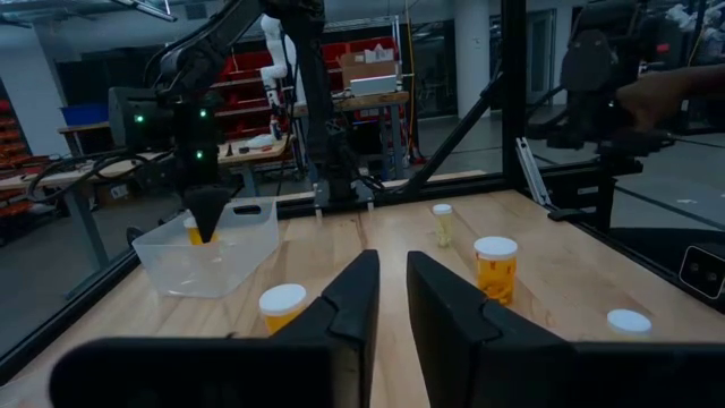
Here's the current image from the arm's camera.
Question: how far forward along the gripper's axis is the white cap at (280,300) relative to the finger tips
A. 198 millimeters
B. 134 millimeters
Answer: A.

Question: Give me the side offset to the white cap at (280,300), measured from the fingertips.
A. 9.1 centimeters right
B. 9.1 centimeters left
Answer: B.

